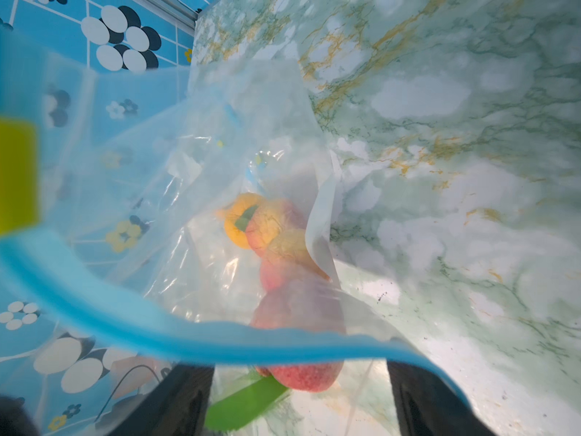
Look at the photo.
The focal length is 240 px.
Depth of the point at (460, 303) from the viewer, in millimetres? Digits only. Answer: 191
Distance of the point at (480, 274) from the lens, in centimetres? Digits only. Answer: 18.3
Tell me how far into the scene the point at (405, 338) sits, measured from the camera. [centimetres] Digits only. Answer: 21.4
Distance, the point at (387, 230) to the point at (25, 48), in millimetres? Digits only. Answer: 667
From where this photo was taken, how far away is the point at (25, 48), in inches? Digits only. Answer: 17.1
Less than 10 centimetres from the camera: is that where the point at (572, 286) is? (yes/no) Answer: No
